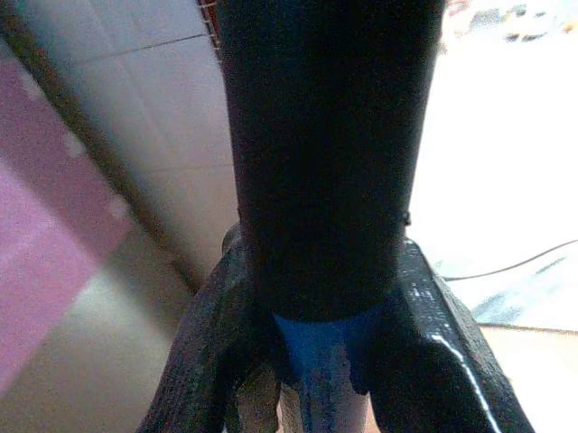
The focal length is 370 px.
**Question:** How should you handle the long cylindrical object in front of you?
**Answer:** Close your jaws evenly around it and keep a firm, steady grip so it doesn't slip or twist.

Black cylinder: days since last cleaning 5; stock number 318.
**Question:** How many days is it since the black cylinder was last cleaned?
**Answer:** 5 days

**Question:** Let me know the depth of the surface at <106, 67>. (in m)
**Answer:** 0.594m

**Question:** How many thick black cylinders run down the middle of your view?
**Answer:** There is one thick black cylinder.

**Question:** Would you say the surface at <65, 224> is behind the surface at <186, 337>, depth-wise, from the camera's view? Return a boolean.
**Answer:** true

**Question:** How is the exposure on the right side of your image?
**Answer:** Overexposed and washed out

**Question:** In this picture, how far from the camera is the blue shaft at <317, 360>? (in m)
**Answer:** 0.064m

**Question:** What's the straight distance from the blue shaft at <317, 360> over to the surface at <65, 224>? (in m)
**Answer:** 0.588m

